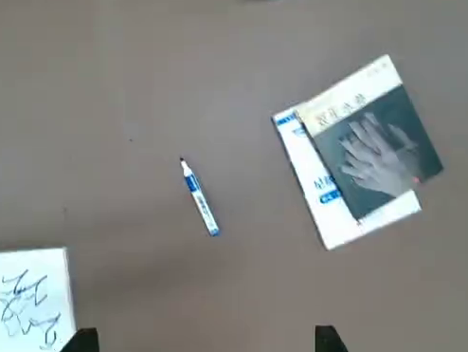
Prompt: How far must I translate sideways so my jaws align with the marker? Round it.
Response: 6 cm to the left

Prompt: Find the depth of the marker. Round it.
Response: about 59 cm

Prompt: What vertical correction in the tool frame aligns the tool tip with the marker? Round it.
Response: 4 cm up

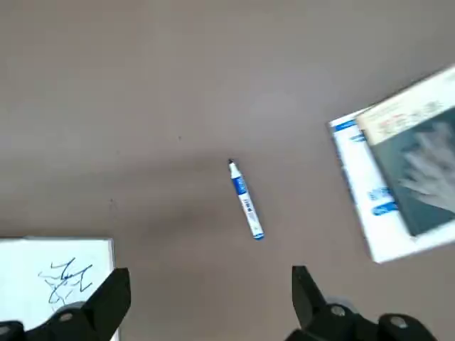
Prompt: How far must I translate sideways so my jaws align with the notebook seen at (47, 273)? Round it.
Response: 30 cm to the left

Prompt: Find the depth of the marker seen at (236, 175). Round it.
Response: about 43 cm

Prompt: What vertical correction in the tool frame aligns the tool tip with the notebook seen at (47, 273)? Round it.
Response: 15 cm down

